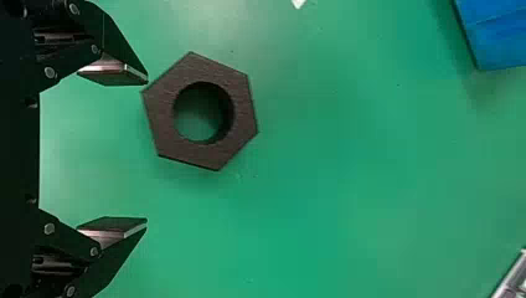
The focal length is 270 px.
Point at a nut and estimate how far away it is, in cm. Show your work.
Pixel: (243, 106)
Opposite edges: (188, 54), (213, 169)
Span in the image = sqrt((213 - 188)**2 + (169 - 54)**2) = 118 px
True span ~ 9.6 cm
Depth = focal length * true span / span in the image = 270 * 9.6 / 118 = 22.0 cm
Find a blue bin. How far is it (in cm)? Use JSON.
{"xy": [495, 31], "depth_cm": 34.3}
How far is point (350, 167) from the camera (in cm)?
33.8
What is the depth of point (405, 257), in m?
0.389
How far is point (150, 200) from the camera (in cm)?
26.0
